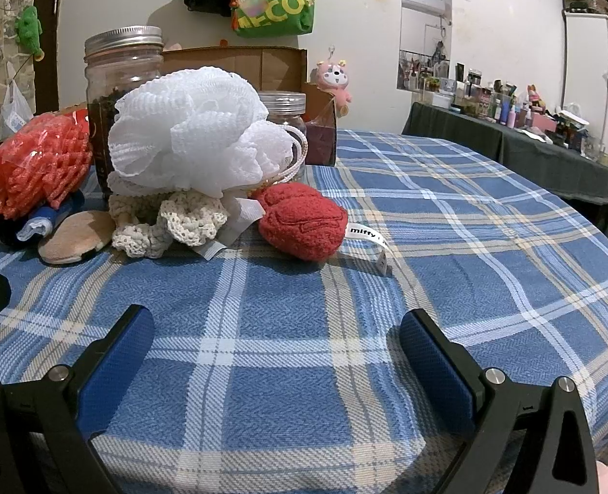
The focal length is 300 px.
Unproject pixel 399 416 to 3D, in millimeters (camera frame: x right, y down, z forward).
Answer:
(31, 53, 80)

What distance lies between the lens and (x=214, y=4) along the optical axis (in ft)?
2.838

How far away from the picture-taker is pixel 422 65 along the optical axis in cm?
118.4

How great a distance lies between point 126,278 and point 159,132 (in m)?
0.070

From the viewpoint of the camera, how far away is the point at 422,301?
12.9cm

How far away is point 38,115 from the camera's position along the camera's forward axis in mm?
901

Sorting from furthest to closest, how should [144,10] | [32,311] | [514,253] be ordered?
[144,10] > [514,253] > [32,311]

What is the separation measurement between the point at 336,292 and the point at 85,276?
4.84 inches

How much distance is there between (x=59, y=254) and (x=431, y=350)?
0.583ft

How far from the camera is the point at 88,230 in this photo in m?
0.139

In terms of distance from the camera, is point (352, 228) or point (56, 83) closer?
point (352, 228)

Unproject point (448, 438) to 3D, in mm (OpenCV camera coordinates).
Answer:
(46, 60, 71)

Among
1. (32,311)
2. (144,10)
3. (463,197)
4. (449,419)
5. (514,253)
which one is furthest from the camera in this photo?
(144,10)

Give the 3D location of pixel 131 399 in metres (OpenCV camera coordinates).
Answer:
(-0.053, 0.050, 0.074)

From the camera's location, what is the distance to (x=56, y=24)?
2.613 feet

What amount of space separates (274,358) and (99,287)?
8.9cm

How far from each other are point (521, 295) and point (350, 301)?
10.1 cm

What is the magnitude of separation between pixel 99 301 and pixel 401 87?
1.497m

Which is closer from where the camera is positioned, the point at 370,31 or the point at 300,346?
the point at 300,346

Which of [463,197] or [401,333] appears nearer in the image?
[401,333]

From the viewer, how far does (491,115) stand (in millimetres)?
1158

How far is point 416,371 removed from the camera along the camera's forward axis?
0.306 feet

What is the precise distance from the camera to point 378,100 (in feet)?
4.183
